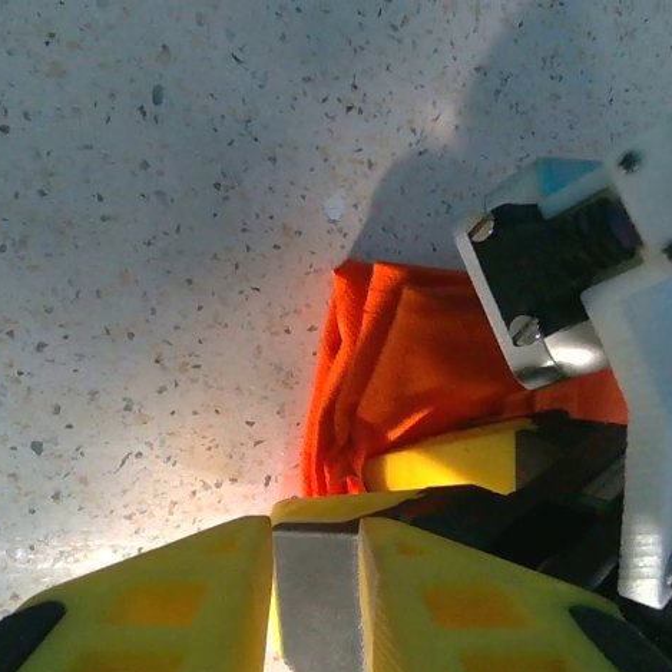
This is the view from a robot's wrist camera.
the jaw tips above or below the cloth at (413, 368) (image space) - below
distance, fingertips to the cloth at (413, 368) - 3.4 inches
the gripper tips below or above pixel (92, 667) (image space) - above
